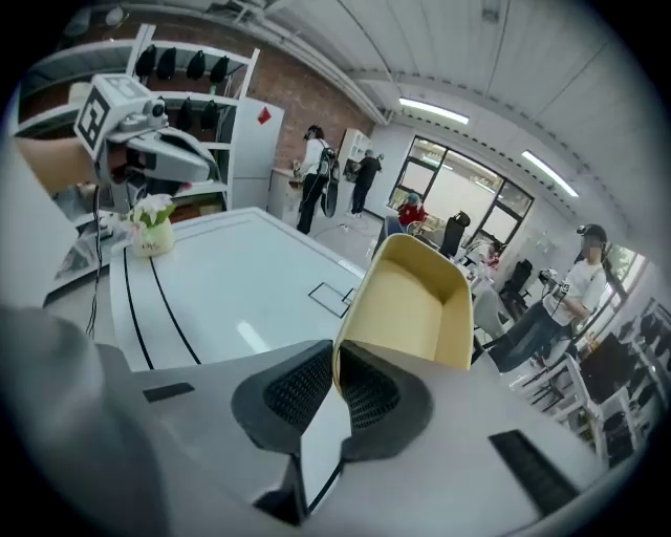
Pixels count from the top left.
I'd like the distance from the camera to pixel <259, 186>.
Options: 1.8 m | 2.9 m
1.8 m
How far back from the lens is pixel <339, 126>?
Options: 4.2 m | 2.8 m
2.8 m
What's the camera depth reading for pixel <433, 209>?
Options: 6.2 m | 10.1 m | 3.9 m | 16.4 m
3.9 m
How far is pixel <410, 132> from me, looking through this camera?
Options: 3.3 m | 1.6 m
3.3 m
